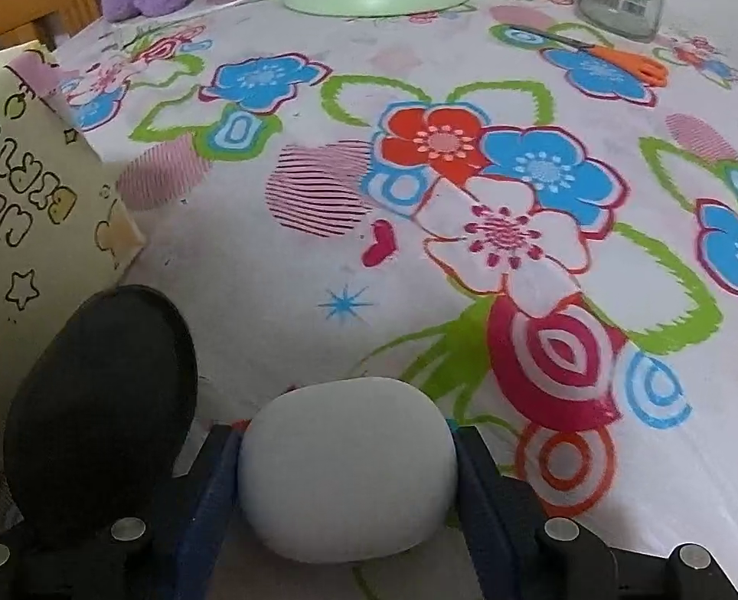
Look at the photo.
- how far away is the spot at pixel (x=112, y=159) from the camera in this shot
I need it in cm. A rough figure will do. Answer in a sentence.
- From the lens, the spot at pixel (x=112, y=159) is about 22 cm away.
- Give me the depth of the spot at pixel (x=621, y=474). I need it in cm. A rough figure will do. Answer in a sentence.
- Along the camera's viewing axis, the spot at pixel (x=621, y=474) is 12 cm out.
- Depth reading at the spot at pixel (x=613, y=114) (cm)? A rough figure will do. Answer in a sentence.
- The camera sees the spot at pixel (x=613, y=114) at a depth of 23 cm.
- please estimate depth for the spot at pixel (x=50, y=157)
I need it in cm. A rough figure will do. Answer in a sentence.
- The spot at pixel (x=50, y=157) is at a depth of 12 cm.
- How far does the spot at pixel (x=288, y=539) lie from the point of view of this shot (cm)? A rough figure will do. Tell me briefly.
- The depth of the spot at pixel (x=288, y=539) is 10 cm.
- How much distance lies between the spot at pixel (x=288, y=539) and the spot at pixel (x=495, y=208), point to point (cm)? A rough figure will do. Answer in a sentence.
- In the real scene, the spot at pixel (x=288, y=539) and the spot at pixel (x=495, y=208) are separated by 14 cm, point to point.
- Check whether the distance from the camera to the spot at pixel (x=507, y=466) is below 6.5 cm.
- No
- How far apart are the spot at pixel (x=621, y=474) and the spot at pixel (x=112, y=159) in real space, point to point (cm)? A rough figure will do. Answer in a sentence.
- As the crow flies, the spot at pixel (x=621, y=474) to the spot at pixel (x=112, y=159) is 27 cm.
